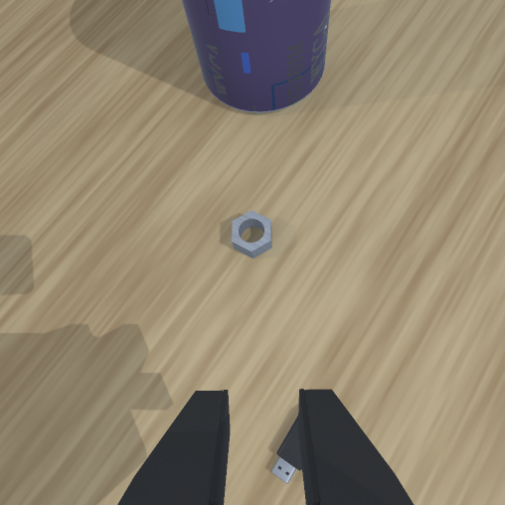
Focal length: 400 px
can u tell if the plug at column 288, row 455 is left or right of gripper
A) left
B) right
B
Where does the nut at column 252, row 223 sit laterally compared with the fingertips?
0.005 m to the left
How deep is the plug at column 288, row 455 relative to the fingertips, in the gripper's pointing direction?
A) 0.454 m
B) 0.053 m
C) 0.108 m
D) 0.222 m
B
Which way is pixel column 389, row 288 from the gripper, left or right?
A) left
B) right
B
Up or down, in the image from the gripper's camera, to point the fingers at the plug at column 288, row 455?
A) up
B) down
B
